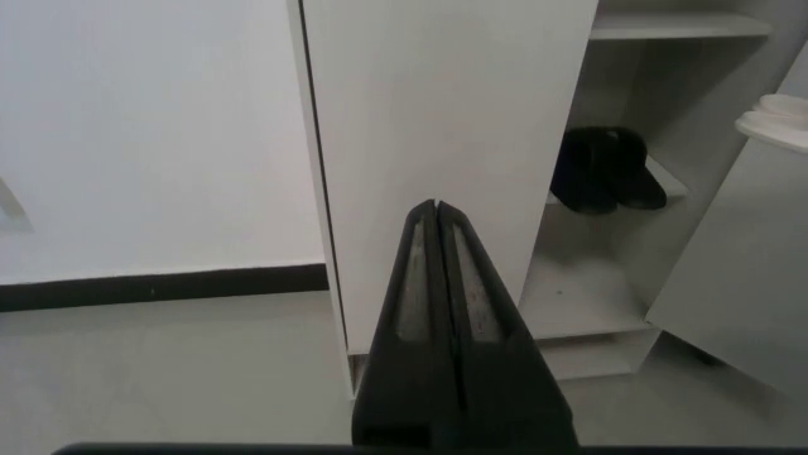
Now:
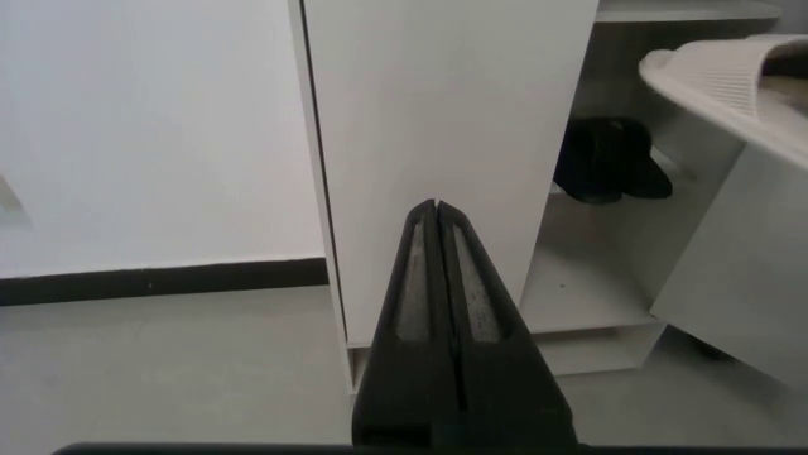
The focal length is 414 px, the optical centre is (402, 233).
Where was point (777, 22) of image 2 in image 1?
[766, 40]
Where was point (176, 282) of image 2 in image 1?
[177, 288]
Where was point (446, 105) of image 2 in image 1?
[445, 121]
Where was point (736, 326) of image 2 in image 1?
[729, 334]
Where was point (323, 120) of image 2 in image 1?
[326, 136]
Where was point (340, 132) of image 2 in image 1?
[342, 147]
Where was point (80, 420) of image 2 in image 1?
[83, 425]
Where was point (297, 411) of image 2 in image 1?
[298, 416]
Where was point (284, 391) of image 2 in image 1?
[285, 396]
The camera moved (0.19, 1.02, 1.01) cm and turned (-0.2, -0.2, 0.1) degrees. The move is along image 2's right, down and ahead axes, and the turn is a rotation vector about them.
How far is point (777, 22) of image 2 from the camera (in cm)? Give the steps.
In image 1: (766, 40)
Lens distortion: small
Corrected for the turn = (766, 40) rotated by (0.2, 0.2, -0.1) degrees = (769, 37)
Parallax in y = 37 - 22 = 15 px
Pixels from centre = 37 - 233 = -196 px
Depth = (focal length · move down - pixels from centre · move ahead) / parallax = (414 · 1.02 - (-196) · 1.01) / 15 = (422.28 - (-197.96)) / 15 = 620.24 / 15 = 41.3 cm
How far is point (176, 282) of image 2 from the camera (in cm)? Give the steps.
In image 1: (177, 288)
Lens distortion: small
Corrected for the turn = (177, 288) rotated by (0.2, 0.2, -0.1) degrees = (179, 287)
Parallax in y = 287 - 282 = 5 px, too small to triangulate
Estimated depth ≈ 77.5 cm
